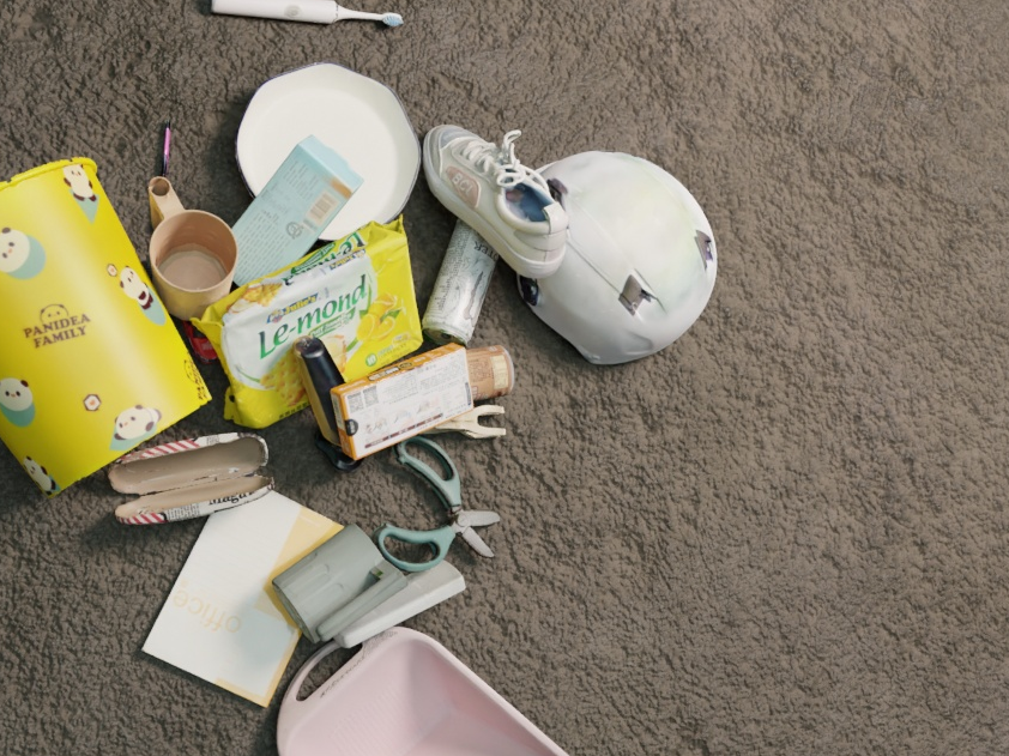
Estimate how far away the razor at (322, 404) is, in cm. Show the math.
Edges: (313, 336), (343, 471)
Actual size across the view ≈ 14.4 cm
Apparent size = √((343 - 313)² + (471 - 336)²) = 138 px
Focal length ≈ 1100 px
Depth = focal length · actual size / apparent size = 1100 · 14.4 / 138 = 114.8 cm
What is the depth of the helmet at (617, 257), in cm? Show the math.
Edges: (613, 152), (613, 365)
Actual size across the view ≈ 24.2 cm
Apparent size = 365 - 152 = 213 px
Depth = focal length · actual size / apparent size = 1100 · 24.2 / 213 = 125.0 cm
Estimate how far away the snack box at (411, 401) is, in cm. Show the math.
Edges: (339, 426), (469, 375)
Actual size across the view ≈ 14.5 cm
Apparent size = √((469 - 339)² + (426 - 375)²) = 140 px
Depth = focal length · actual size / apparent size = 1100 · 14.5 / 140 = 113.9 cm
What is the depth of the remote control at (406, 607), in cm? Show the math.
Edges: (335, 637), (460, 572)
Actual size across the view ≈ 15.0 cm
Apparent size = √((460 - 335)² + (637 - 572)²) = 141 px
Depth = focal length · actual size / apparent size = 1100 · 15.0 / 141 = 117.0 cm
